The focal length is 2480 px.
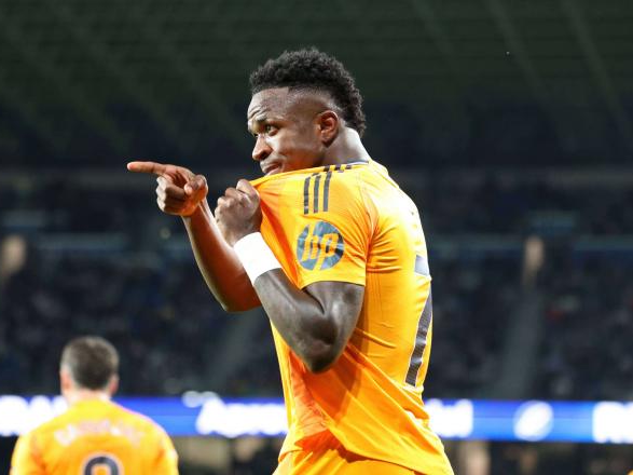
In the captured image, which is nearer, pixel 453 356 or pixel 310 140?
pixel 310 140

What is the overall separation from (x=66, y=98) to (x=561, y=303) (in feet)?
39.7

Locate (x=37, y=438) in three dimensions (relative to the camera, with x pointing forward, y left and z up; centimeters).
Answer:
(1080, 122, -88)

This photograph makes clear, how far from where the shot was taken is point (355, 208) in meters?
5.78

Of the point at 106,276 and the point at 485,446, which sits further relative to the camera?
the point at 106,276

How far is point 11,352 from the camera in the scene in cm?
4560

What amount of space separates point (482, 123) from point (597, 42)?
7015 mm

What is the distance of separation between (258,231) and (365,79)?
43.9 m

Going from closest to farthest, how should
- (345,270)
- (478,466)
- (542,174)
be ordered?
(345,270) < (478,466) < (542,174)

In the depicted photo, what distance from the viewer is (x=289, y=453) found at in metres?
5.96

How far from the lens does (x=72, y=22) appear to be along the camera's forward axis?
1759 inches

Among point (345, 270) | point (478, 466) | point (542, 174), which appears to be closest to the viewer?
point (345, 270)

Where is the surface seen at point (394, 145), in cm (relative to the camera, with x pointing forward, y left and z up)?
(5257, -165, 196)

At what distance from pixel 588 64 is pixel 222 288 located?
1619 inches

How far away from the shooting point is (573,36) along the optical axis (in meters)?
44.8

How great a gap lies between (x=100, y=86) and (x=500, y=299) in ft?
32.5

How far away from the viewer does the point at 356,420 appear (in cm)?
579

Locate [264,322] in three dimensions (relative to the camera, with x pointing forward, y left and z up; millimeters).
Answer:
(48402, 1012, -1655)

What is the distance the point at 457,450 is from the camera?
40.4 meters

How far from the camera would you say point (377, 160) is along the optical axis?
52693 millimetres

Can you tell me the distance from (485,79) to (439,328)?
21.9ft

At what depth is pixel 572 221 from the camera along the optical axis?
50022 mm

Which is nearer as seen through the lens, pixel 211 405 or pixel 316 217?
pixel 316 217
